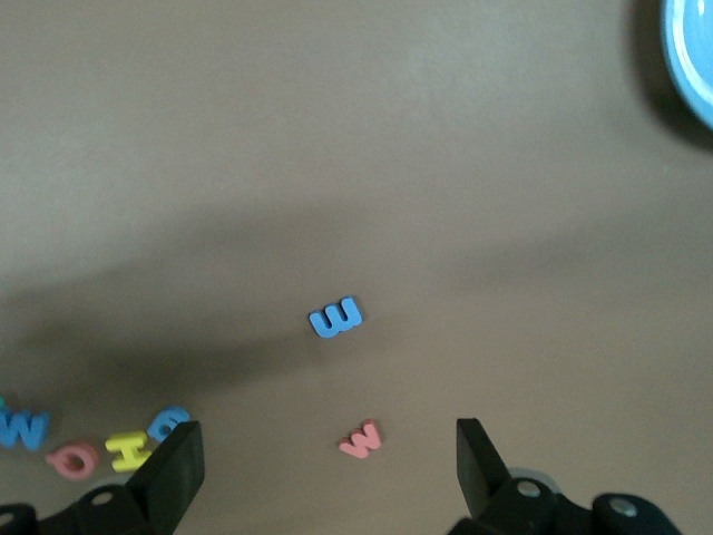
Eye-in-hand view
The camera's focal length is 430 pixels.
Q1. Where in the image do you see a blue E-like letter, and how far from the camera (in inches)? If it isn't there, say skip.
A1. 335,319, 13.1 inches

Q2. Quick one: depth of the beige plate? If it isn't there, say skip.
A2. skip

Q3. Camera-to-surface at 674,39 range?
A3. 10.7 inches.

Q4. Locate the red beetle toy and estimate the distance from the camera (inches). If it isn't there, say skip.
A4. skip

